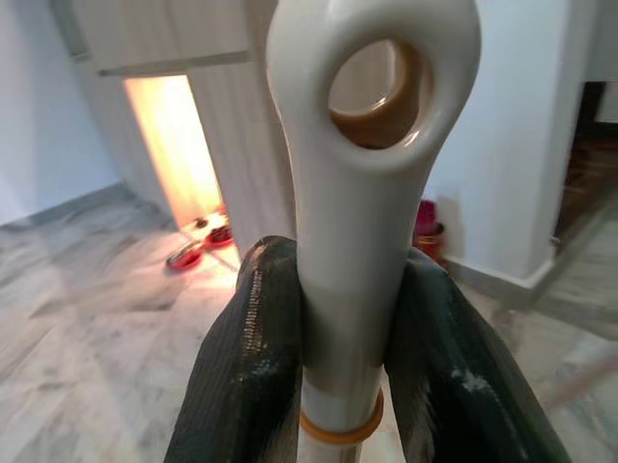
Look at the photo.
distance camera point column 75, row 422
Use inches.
~38.0 inches
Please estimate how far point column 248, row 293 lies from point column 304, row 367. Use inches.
~1.2 inches
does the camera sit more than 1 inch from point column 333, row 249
yes
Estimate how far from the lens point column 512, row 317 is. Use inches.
~40.9 inches
